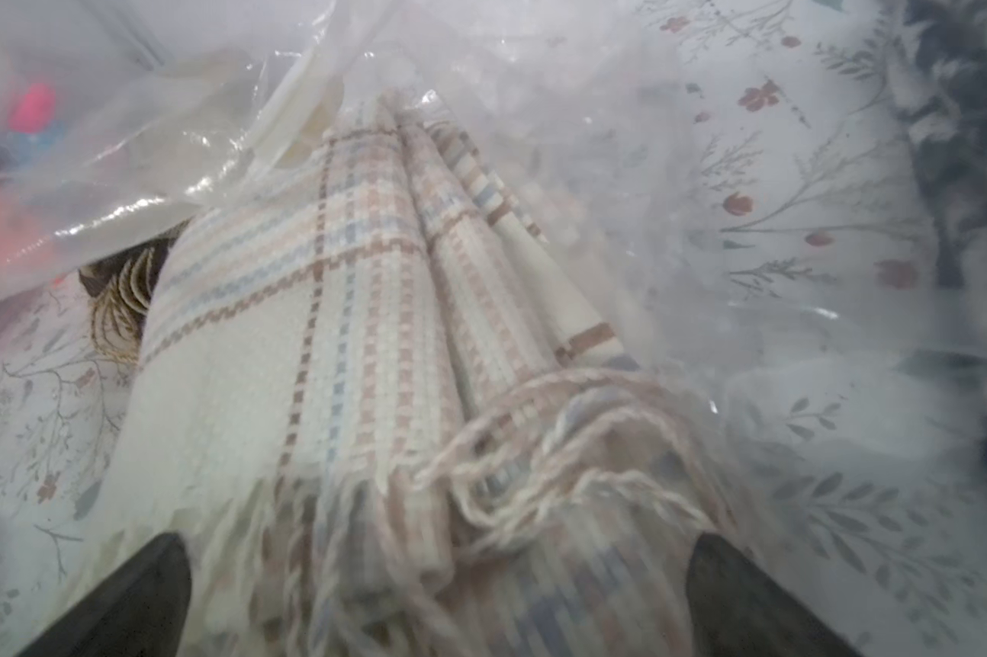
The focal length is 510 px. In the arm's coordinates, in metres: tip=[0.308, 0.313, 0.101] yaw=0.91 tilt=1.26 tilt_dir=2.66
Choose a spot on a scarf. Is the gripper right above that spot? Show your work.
Scarf: at (348, 301)
Spot straight below the gripper: (579, 649)
Error right in the image ≈ -0.043 m
Error up in the image ≈ 0.085 m
Image right, in the arm's axes = (cos(yaw), sin(yaw)) = (cos(0.91), sin(0.91)) = (0.614, 0.790)
Image up, in the arm's axes = (-sin(yaw), cos(yaw)) = (-0.790, 0.614)
Move = error right × image right + error up × image up = -0.043 × (0.614, 0.790) + 0.085 × (-0.790, 0.614) = (-0.094, 0.018) m
Goal = tip + move = (0.308, 0.313) + (-0.094, 0.018) = (0.214, 0.331) m
Distance to move = √((-0.094)² + 0.018²) = 0.096 m
Lined up (within 0.02 m)? 0.096 ≥ 0.02, so no
